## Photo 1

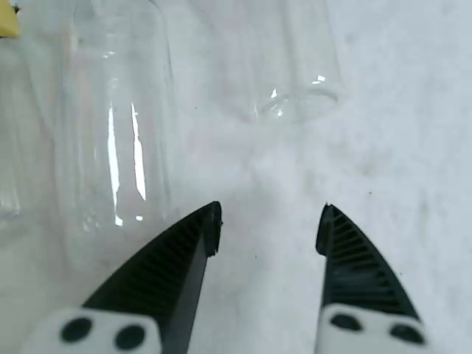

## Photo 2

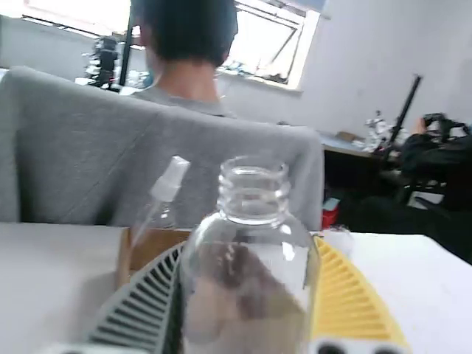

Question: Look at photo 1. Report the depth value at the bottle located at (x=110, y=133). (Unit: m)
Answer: 0.154m

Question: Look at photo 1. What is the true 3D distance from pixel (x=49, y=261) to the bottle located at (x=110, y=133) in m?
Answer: 0.061m

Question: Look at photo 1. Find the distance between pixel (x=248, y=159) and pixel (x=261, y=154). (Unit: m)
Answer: 0.007m

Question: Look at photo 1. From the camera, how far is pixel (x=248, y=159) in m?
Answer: 0.165m

